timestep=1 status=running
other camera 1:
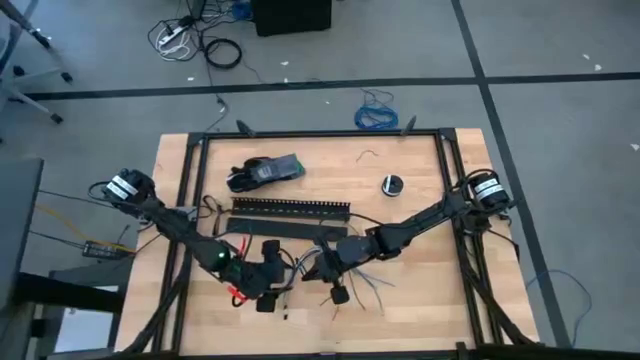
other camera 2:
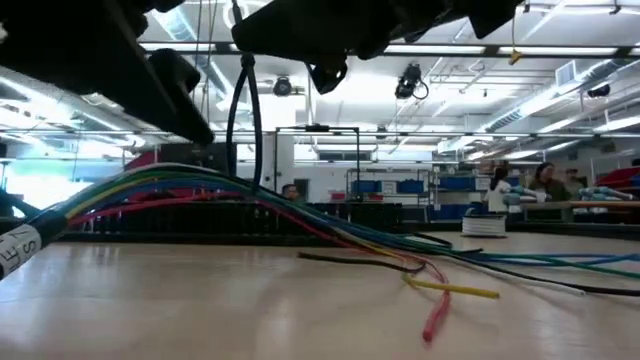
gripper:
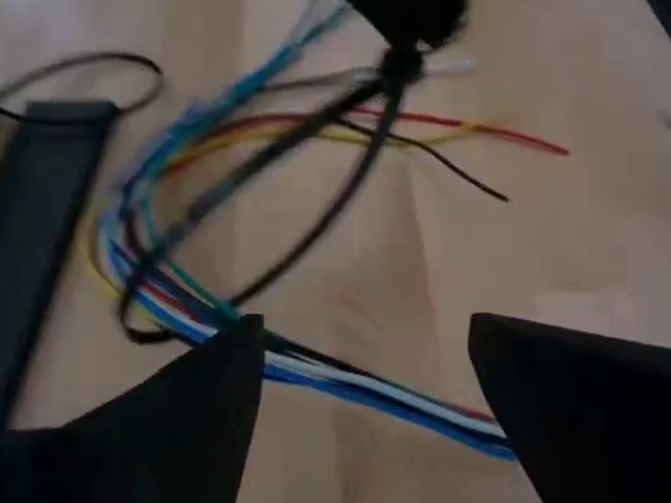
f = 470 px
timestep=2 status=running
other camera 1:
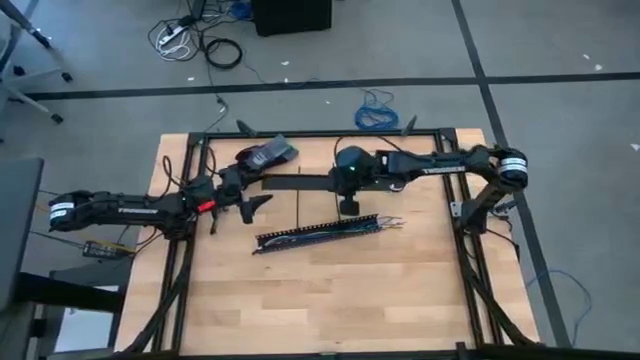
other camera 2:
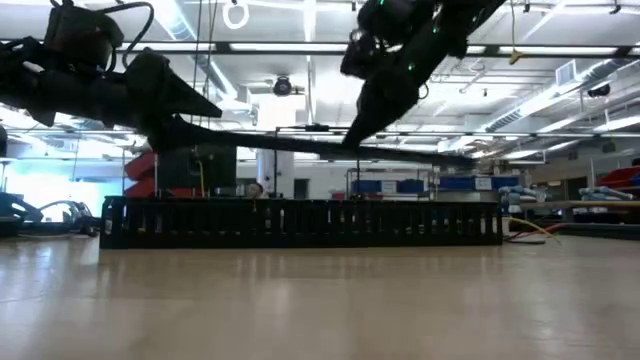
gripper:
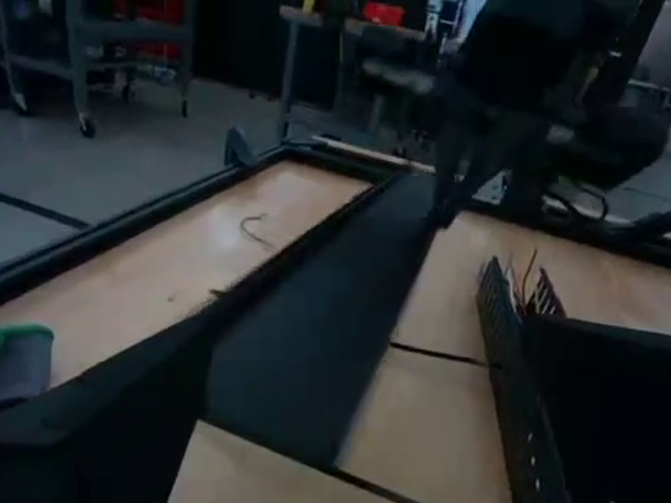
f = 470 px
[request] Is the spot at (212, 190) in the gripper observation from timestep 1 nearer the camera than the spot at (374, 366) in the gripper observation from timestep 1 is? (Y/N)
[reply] N
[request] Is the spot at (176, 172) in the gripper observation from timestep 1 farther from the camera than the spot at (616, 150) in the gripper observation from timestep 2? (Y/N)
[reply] N
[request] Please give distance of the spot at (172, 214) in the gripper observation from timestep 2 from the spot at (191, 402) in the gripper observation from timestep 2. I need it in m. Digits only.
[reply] 0.438
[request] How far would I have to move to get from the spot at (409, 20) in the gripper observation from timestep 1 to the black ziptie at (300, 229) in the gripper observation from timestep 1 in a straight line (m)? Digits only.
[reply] 0.137
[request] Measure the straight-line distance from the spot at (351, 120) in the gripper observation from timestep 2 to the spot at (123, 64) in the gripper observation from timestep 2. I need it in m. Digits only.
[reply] 1.841
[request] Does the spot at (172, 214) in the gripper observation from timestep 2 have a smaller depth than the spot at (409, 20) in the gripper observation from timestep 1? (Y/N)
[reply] N
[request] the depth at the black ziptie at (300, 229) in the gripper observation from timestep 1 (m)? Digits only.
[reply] 0.211
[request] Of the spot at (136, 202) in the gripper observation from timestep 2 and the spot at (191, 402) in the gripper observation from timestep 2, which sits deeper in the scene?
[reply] spot at (136, 202) in the gripper observation from timestep 2
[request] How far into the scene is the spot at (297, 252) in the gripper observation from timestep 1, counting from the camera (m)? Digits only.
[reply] 0.205
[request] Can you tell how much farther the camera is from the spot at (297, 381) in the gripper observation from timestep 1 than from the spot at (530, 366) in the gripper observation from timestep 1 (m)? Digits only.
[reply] 0.090
